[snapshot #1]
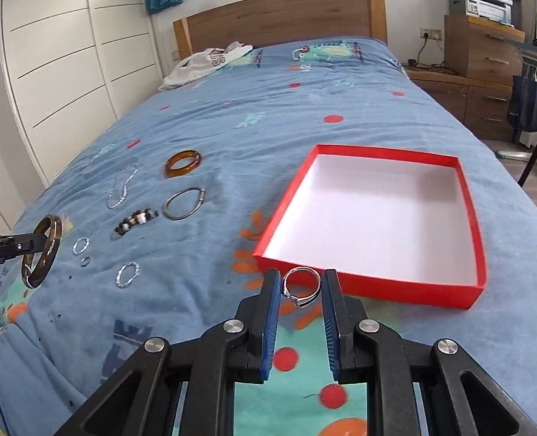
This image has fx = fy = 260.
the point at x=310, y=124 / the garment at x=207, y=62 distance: 119.4 centimeters.
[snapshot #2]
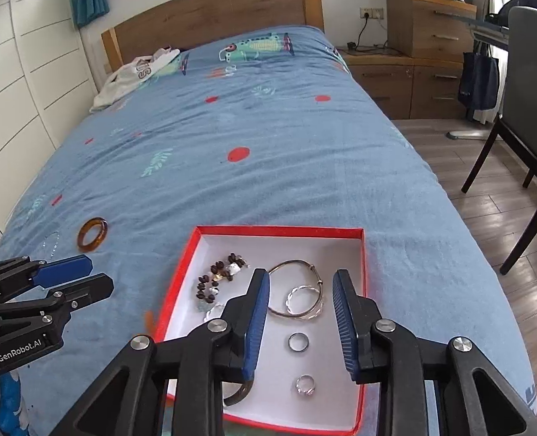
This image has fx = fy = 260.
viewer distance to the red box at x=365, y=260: 23.7 centimeters.
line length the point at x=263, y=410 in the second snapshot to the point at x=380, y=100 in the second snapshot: 159.3 centimeters.
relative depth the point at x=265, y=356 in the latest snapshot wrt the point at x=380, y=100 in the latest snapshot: -110.2 centimeters.
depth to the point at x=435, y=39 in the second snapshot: 99.0 centimeters.
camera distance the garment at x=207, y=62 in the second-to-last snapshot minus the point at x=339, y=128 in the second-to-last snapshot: 85.9 centimeters.
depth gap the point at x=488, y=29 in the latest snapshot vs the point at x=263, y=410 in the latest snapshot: 36.7 centimeters.
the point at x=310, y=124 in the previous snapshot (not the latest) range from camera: 51.7 centimeters.
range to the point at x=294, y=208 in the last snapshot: 35.2 centimeters.
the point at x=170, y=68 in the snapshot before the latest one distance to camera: 187.3 centimeters.
